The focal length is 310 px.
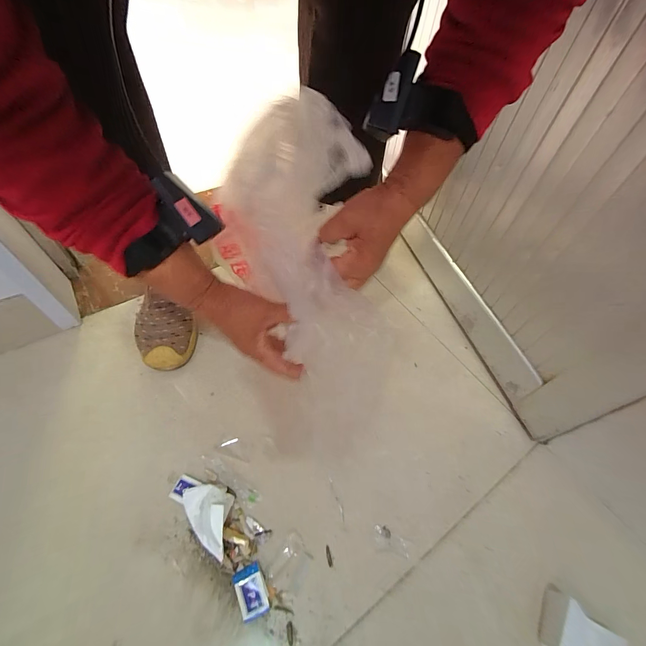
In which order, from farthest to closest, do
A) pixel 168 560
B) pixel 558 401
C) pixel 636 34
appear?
pixel 558 401, pixel 168 560, pixel 636 34

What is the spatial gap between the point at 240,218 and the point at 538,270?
1.337 feet

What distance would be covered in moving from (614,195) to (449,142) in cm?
20.2

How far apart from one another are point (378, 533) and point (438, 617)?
9.8 cm

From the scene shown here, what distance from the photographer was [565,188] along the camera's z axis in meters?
0.375

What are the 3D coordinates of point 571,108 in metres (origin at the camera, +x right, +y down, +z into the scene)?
(0.281, -0.242, 0.353)

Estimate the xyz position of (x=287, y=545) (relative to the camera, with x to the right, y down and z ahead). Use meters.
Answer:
(-0.044, 0.278, 0.389)

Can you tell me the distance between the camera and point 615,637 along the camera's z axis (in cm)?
33.1

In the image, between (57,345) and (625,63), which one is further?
(57,345)

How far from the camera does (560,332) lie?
0.425 m

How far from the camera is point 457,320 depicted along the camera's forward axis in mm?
601

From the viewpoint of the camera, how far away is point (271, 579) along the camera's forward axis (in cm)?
37.0

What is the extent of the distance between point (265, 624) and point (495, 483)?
0.346 metres

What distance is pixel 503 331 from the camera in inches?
19.65

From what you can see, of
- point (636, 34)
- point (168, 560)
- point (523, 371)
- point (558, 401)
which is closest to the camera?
point (636, 34)

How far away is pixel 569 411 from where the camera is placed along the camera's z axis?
42.2 cm

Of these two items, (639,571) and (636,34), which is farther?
(639,571)

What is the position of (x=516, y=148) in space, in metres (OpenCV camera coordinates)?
(0.266, -0.240, 0.429)

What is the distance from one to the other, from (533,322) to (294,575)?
46.3 centimetres

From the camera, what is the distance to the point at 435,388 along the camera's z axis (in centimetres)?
53.3

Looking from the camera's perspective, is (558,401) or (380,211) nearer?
(380,211)

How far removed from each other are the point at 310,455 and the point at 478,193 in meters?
0.489

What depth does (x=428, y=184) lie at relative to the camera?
304 mm
